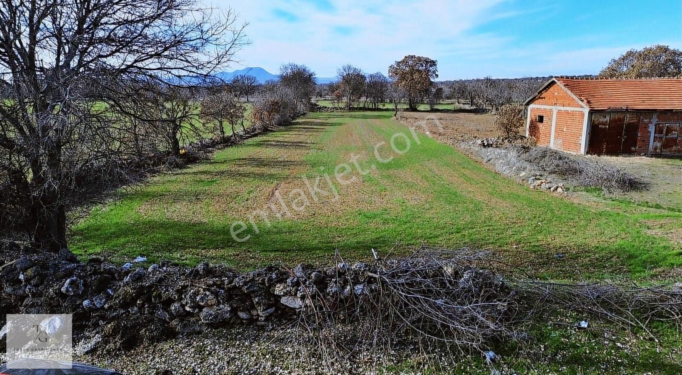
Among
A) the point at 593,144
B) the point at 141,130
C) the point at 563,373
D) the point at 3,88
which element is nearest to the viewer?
the point at 563,373

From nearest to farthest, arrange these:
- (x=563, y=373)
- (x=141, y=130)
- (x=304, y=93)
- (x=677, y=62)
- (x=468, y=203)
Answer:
(x=563, y=373) → (x=141, y=130) → (x=468, y=203) → (x=677, y=62) → (x=304, y=93)

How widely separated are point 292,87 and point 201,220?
42.2 m

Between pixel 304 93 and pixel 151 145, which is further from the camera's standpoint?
pixel 304 93

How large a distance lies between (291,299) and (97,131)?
338cm

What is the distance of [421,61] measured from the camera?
58250 millimetres

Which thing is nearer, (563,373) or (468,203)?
(563,373)

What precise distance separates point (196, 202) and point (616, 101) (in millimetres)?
19084

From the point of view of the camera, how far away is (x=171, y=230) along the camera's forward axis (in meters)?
9.14

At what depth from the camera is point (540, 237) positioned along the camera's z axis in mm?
8602

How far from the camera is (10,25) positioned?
17.3 ft

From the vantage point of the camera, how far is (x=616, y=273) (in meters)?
6.77

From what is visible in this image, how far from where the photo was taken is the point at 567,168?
14.0 metres

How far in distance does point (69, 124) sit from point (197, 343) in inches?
123

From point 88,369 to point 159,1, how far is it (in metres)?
5.50

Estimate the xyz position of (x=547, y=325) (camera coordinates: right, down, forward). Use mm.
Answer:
(2088, 1391, 3984)

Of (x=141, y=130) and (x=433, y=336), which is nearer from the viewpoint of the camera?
(x=433, y=336)

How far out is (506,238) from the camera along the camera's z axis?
8539 millimetres

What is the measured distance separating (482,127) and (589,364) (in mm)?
32334

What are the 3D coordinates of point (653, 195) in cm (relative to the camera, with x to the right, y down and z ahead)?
(942, 25, 1191)

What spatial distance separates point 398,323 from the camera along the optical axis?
388cm

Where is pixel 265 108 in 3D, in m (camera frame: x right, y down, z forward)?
(-6.03, -6.34, 31.64)

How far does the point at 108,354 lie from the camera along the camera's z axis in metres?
3.65
